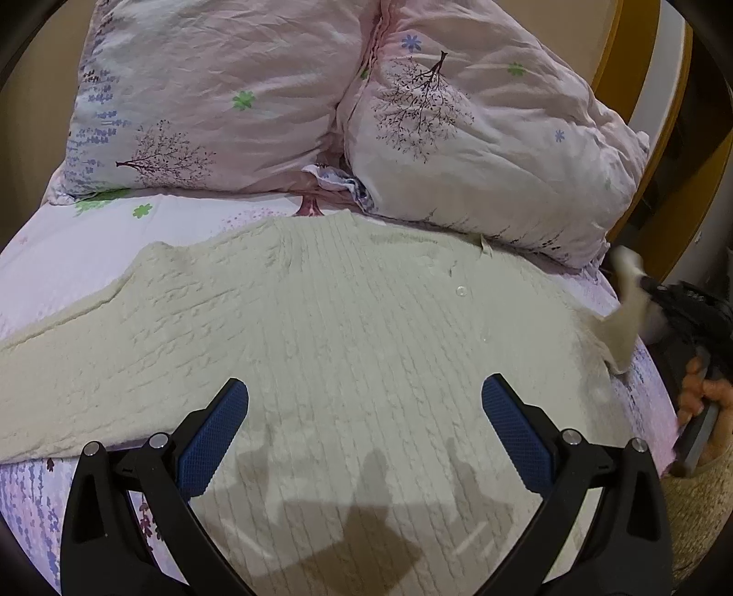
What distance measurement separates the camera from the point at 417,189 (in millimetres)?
307

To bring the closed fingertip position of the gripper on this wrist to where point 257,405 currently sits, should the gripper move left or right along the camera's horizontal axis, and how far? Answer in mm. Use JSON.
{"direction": "left", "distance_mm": 60}

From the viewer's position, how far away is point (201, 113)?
20.4cm

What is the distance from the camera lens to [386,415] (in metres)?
0.162

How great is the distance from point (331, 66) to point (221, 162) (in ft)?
0.524

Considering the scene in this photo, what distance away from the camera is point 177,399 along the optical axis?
12.1cm

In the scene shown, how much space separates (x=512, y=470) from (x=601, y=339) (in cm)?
30.5

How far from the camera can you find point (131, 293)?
15.2 centimetres

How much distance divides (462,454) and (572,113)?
0.426 metres

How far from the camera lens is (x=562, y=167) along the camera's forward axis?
0.910ft

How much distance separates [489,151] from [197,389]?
353 mm

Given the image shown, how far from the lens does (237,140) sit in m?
0.237

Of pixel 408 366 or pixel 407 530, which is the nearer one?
pixel 407 530

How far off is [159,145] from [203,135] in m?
0.055

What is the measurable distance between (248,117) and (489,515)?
38.5 cm

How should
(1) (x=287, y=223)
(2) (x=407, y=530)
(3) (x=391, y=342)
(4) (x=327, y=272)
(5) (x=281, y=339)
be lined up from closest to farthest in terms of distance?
(2) (x=407, y=530) < (5) (x=281, y=339) < (3) (x=391, y=342) < (4) (x=327, y=272) < (1) (x=287, y=223)

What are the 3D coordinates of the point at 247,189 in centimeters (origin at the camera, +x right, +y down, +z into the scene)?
(-13.5, -12.7, 28.9)

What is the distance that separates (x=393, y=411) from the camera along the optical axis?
0.542ft

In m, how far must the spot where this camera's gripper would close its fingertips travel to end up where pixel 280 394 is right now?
0.057

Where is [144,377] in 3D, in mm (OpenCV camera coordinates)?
(-127, 45, 123)

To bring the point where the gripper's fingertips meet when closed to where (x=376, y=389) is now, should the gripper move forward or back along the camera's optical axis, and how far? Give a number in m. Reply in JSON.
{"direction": "forward", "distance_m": 0.043}

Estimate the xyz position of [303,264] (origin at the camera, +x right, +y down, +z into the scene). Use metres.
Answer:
(-0.051, -0.029, 0.235)

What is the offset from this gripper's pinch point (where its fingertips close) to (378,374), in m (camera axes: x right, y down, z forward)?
(0.009, 0.015, 0.051)

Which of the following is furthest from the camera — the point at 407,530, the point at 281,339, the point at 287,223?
the point at 287,223

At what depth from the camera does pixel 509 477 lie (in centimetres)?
14.6

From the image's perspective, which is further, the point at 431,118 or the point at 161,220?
the point at 431,118
